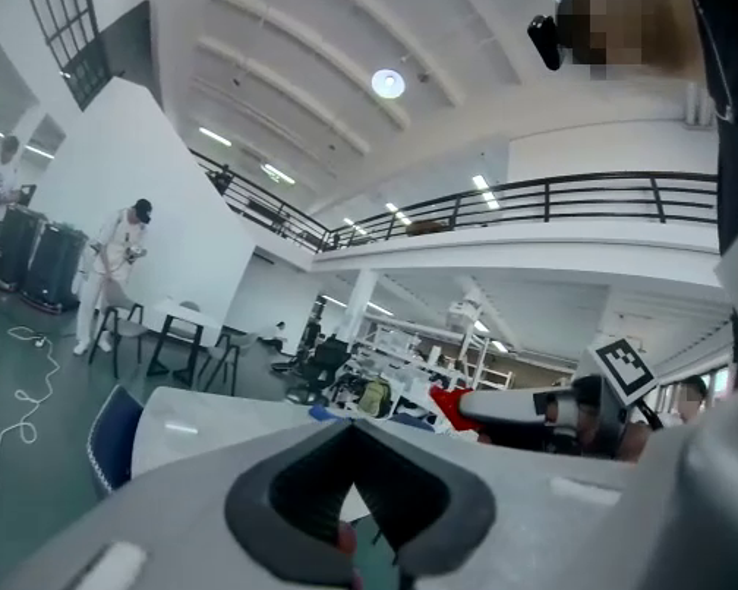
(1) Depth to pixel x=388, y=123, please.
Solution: The depth of pixel x=388, y=123 is 4.73m.
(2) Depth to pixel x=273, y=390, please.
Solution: The depth of pixel x=273, y=390 is 2.83m.
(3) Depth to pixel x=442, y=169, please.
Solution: The depth of pixel x=442, y=169 is 5.00m.
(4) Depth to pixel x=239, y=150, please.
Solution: The depth of pixel x=239, y=150 is 6.27m.
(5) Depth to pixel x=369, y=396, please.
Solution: The depth of pixel x=369, y=396 is 2.18m.
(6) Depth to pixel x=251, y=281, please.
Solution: The depth of pixel x=251, y=281 is 5.17m.
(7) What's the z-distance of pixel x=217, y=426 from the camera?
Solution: The camera's distance to pixel x=217, y=426 comes out to 0.54m.
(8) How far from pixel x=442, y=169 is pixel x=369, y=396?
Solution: Taking depth into account, pixel x=369, y=396 and pixel x=442, y=169 are 5.33m apart.
